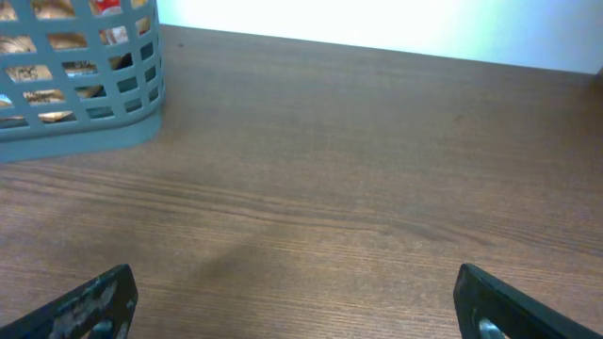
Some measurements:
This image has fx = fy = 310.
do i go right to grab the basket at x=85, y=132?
No
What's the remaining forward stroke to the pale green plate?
I can't find the pale green plate in this picture.
